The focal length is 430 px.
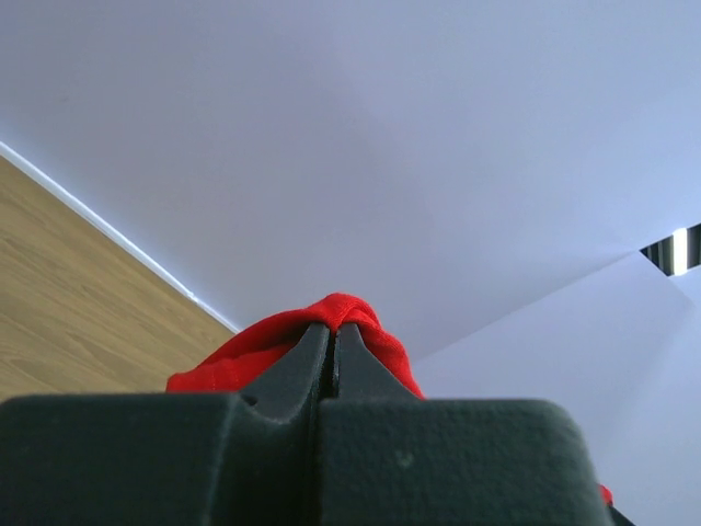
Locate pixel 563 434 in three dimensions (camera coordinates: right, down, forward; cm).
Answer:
(1.6, 1.2, 3.2)

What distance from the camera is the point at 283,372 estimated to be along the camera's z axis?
0.092 m

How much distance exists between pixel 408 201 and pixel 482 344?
500 mm

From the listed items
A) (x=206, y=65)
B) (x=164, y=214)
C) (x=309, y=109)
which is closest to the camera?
(x=206, y=65)

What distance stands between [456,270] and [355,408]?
102.3 cm

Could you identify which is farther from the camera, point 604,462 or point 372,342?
point 604,462

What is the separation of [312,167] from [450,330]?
0.617 m

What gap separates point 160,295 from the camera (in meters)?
0.831

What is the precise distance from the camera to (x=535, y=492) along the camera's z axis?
0.029m

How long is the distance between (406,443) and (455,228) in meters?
0.944

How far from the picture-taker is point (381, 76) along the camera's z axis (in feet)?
2.337

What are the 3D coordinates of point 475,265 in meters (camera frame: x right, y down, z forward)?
(0.294, -0.006, 1.029)

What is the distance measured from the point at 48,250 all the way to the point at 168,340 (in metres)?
0.245

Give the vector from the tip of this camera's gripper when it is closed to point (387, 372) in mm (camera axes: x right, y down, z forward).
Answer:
(14, 4, -57)

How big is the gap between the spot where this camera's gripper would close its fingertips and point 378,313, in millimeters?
939

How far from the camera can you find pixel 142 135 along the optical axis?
0.711 m

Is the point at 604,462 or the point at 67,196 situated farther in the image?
the point at 604,462

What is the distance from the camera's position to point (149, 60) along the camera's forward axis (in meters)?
0.644

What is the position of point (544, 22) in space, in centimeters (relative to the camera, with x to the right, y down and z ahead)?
(31.4, -40.2, 69.5)

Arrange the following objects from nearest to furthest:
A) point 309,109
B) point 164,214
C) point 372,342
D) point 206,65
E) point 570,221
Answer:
point 372,342, point 206,65, point 309,109, point 164,214, point 570,221

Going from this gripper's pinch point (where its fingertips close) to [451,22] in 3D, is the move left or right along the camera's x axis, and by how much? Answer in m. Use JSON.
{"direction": "right", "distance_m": 0.163}

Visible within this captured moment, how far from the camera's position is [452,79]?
734 millimetres

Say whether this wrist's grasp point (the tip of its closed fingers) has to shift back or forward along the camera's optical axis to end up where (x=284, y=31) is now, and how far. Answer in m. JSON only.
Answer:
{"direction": "forward", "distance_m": 0.498}

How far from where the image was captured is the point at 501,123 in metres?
0.799

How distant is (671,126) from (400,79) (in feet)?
1.929

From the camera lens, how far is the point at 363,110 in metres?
0.744

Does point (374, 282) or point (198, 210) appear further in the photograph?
point (374, 282)
